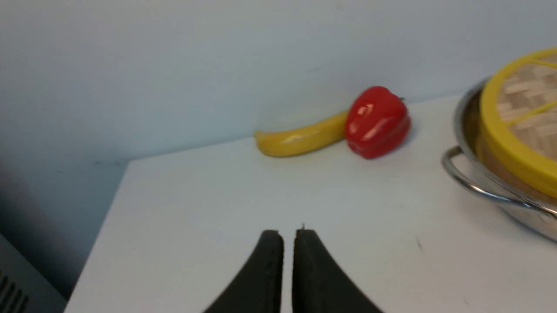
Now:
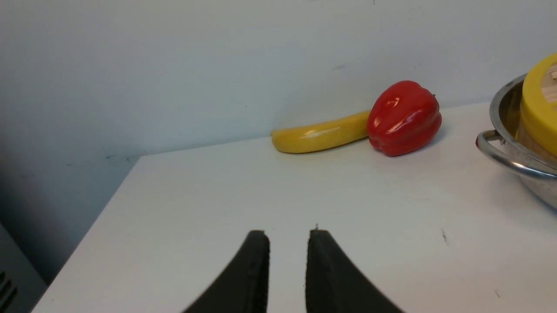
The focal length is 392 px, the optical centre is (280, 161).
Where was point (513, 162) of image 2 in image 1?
[472, 186]
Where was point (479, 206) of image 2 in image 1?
[445, 209]
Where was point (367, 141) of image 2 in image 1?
[345, 142]
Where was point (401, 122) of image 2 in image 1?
[375, 129]
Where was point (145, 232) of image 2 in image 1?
[147, 246]
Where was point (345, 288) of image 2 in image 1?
on the gripper
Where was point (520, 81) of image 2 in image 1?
[479, 92]
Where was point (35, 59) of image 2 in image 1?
[15, 79]
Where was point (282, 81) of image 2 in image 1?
[262, 86]
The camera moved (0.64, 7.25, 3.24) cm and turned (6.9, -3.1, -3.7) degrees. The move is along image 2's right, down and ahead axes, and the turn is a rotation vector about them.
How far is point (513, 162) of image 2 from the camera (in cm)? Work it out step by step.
Match in image 1: (472, 186)
Lens distortion: small
Without the rotation = (472, 186) rotated by (-6.9, 3.1, 3.7) degrees = (499, 249)
Disparity in y = 249 − 162 = 87 px
Pixels from centre = 249 − 161 = 88 px
Depth = (focal length × move down − pixels from centre × move ahead) / disparity = (392 × 7.25 − 88 × 3.24) / 87 = (2842 − 285.12) / 87 = 2556.88 / 87 = 29.4 cm
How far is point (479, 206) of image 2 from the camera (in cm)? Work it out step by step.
Match in image 1: (445, 209)
Lens distortion: small
Without the rotation = (445, 209) rotated by (-6.9, 3.1, 3.7) degrees = (470, 272)
Disparity in y = 272 − 206 = 66 px
Pixels from centre = 272 − 161 = 111 px
Depth = (focal length × move down − pixels from centre × move ahead) / disparity = (392 × 7.25 − 111 × 3.24) / 66 = (2842 − 359.64) / 66 = 2482.36 / 66 = 37.6 cm
